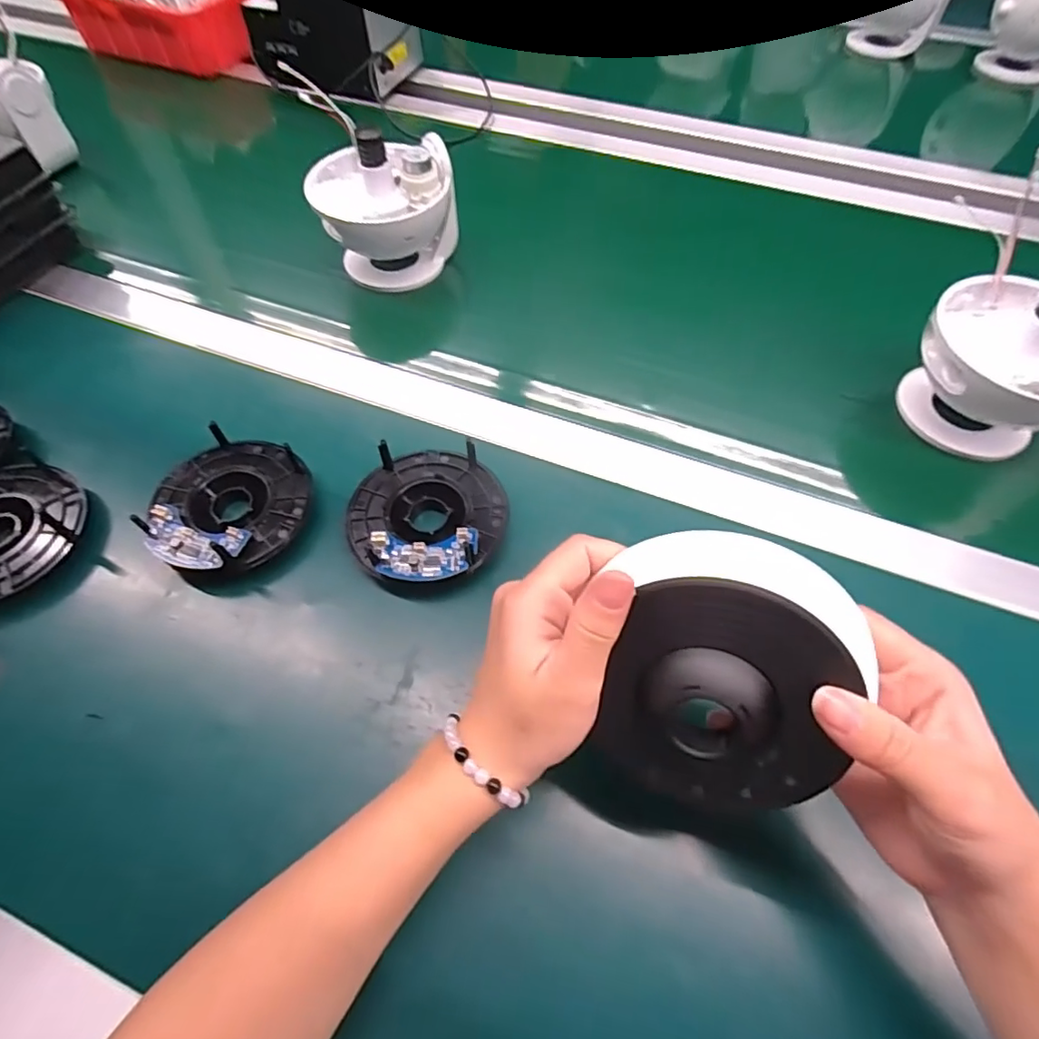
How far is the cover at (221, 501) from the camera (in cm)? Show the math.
Edge pixels: (287, 445), (179, 572)
Physical span: about 10.9 cm
Apparent span = sqrt((287 - 179)^2 + (572 - 445)^2) = 167 px
Focal length: about 560 px
Depth = focal length * physical span / apparent span = 560 * 10.9 / 167 = 36.6 cm
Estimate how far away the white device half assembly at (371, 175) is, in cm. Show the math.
Edge pixels: (278, 61), (430, 283)
Physical span: about 23.4 cm
Apparent span = sqrt((430 - 278)^2 + (283 - 61)^2) = 269 px
Depth = focal length * physical span / apparent span = 560 * 23.4 / 269 = 48.7 cm
